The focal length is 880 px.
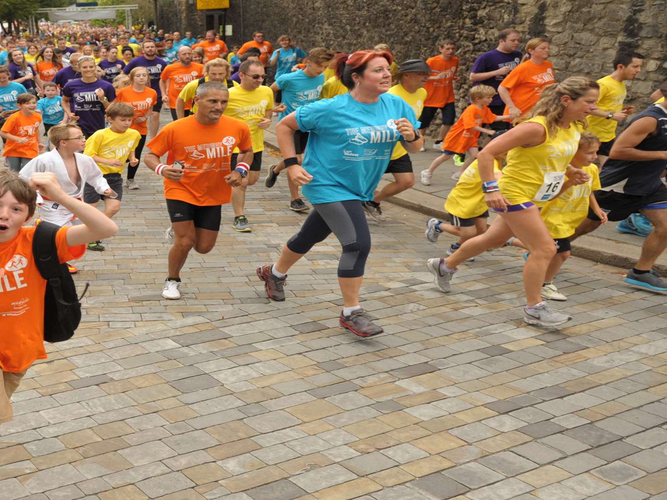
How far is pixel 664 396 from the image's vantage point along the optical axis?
205 inches

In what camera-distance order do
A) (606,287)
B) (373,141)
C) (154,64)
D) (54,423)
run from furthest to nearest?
1. (154,64)
2. (606,287)
3. (373,141)
4. (54,423)

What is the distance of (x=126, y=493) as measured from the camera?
3.93 metres

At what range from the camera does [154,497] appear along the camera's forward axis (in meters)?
3.91

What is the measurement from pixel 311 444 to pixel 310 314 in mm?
2189

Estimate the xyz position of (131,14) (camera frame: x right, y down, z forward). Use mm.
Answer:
(-15119, -17654, 65150)

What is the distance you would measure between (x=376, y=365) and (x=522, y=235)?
152 centimetres

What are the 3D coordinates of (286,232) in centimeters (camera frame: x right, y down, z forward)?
(-51, -18, 933)

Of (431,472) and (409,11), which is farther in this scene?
(409,11)

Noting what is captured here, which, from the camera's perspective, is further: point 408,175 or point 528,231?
point 408,175

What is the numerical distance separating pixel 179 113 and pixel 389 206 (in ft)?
10.8

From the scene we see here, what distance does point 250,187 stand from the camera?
38.8ft

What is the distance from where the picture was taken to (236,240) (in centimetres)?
890

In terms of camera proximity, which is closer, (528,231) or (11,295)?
(11,295)

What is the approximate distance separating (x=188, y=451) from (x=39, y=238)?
1339mm

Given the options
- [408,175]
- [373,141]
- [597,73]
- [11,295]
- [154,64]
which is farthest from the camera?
[154,64]

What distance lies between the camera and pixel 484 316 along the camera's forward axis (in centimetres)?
660

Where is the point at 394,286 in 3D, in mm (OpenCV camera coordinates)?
(511, 304, 7373)

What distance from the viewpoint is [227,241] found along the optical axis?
349 inches

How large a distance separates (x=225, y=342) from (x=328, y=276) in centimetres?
195

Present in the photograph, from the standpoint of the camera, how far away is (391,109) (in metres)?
6.15

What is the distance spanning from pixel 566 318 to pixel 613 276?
182 centimetres

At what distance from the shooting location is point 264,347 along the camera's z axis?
19.1ft
